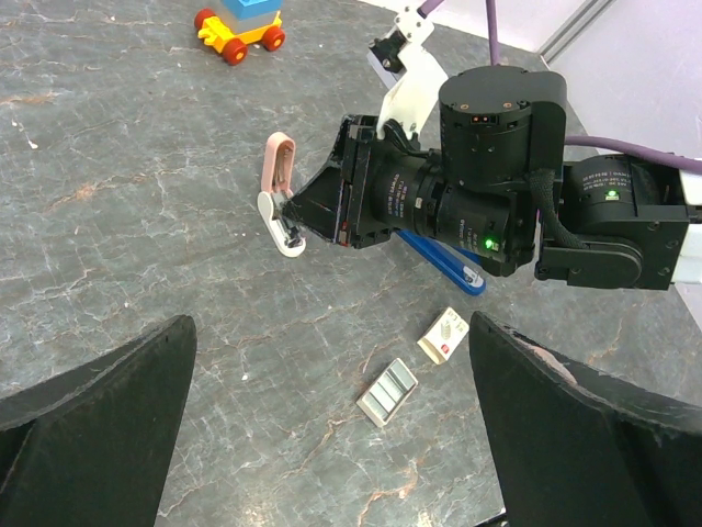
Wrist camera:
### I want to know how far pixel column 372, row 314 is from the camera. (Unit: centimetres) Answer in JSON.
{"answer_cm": 46}

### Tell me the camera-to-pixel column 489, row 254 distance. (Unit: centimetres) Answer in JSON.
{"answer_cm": 32}

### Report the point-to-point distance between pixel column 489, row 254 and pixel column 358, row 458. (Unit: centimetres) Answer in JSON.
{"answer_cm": 20}

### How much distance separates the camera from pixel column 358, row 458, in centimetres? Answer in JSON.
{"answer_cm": 39}

